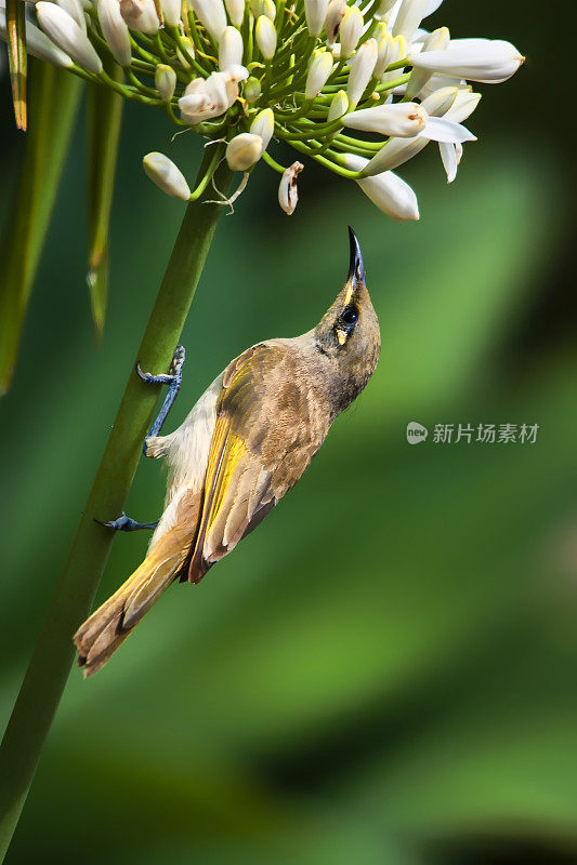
Query: Looking at the brown honeyeater bird near (240, 453), how wide is it? Tell me briefly.
Result: 4.8 centimetres
Query: The brown honeyeater bird near (240, 453) — depth? Answer in a sentence.
Result: It's roughly 32.7 centimetres from the lens.
